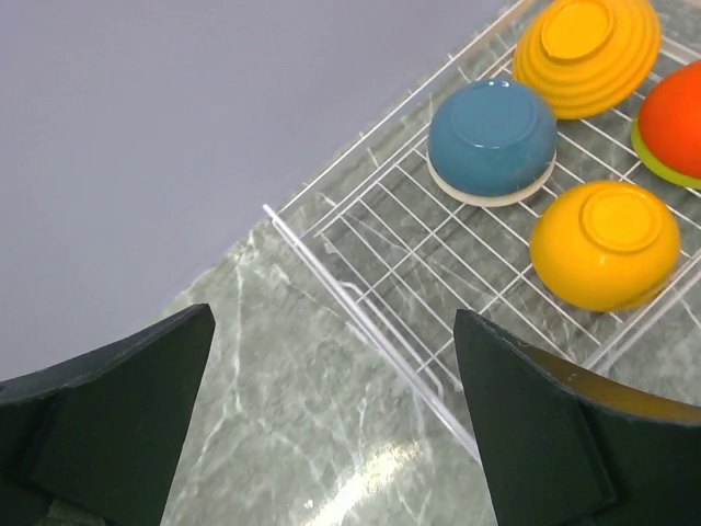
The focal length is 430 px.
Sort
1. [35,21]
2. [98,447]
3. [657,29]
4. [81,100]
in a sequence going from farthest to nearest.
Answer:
[657,29]
[81,100]
[35,21]
[98,447]

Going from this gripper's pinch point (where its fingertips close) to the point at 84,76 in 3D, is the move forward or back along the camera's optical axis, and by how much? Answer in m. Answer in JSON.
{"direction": "forward", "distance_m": 0.146}

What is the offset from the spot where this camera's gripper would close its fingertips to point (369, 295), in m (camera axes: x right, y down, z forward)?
(0.027, 0.013, 0.300)

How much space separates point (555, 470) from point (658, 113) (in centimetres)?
39.4

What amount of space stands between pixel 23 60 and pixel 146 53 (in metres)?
0.076

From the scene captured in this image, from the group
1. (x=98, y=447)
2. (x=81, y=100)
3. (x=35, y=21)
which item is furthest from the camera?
(x=81, y=100)

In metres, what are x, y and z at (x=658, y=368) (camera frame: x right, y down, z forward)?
(0.267, 0.089, 0.366)

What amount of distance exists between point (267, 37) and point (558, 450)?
384 mm

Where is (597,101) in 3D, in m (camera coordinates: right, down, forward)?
(0.228, -0.151, 0.389)

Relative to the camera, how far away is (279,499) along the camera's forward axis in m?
0.402

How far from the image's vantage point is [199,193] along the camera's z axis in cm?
43.5

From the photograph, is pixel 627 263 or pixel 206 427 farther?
pixel 206 427

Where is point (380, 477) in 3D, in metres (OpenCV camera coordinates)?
(0.029, 0.192, 0.388)

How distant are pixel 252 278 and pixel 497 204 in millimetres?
274

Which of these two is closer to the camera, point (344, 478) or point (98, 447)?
point (98, 447)

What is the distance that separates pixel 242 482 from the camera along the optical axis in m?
0.415

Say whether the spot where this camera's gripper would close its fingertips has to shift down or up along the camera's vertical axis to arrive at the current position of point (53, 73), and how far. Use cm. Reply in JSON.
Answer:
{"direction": "up", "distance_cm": 14.6}

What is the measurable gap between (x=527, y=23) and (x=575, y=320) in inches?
14.59

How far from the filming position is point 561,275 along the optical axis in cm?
34.2

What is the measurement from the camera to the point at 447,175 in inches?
15.55

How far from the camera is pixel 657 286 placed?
32.0cm

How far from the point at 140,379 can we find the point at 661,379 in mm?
417

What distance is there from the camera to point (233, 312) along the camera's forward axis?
0.479m

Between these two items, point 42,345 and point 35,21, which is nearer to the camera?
point 35,21

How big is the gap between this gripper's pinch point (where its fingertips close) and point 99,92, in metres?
0.278

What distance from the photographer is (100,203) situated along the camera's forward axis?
37.0cm

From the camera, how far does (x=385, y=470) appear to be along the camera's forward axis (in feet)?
1.277
